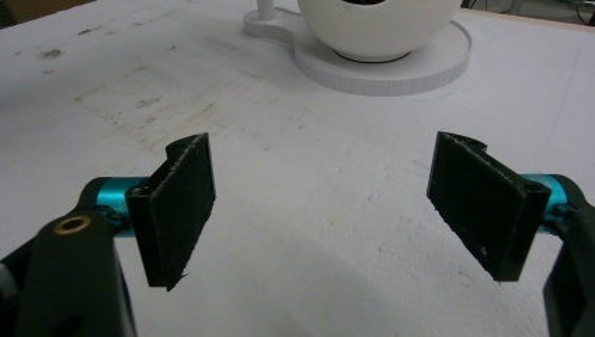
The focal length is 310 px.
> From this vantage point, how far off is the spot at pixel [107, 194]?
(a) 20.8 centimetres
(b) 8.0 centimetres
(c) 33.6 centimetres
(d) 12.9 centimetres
(b)
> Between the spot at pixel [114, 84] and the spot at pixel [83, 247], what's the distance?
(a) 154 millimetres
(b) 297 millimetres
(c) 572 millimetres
(b)
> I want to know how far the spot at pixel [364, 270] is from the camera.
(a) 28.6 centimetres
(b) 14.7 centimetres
(b)
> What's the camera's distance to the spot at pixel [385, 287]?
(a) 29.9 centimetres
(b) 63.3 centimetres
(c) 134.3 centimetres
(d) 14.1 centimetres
(d)
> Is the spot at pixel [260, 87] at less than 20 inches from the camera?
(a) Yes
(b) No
(a)
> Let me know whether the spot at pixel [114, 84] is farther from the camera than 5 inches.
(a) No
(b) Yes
(b)
